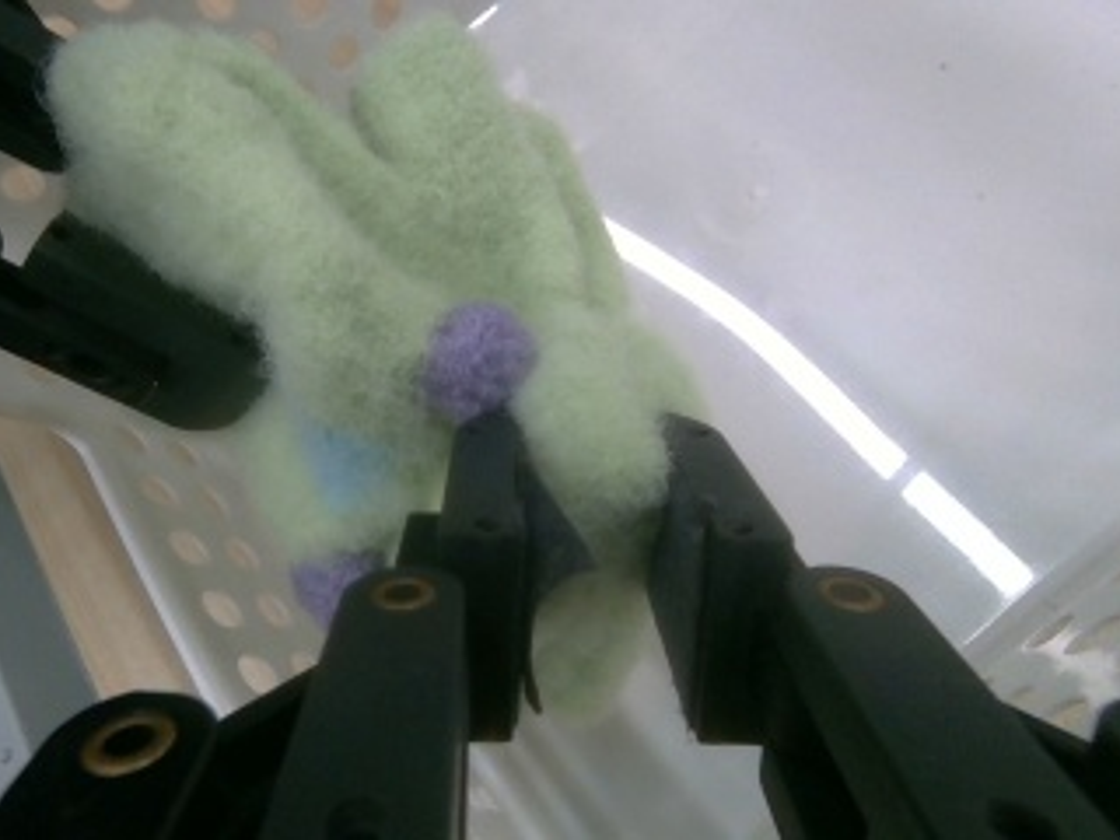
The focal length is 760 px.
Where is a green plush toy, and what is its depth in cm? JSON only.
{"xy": [393, 236], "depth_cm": 9.4}
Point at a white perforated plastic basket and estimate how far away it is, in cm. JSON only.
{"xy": [915, 183], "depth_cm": 15.9}
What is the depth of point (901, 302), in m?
0.154
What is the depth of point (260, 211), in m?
0.089
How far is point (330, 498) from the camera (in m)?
0.099
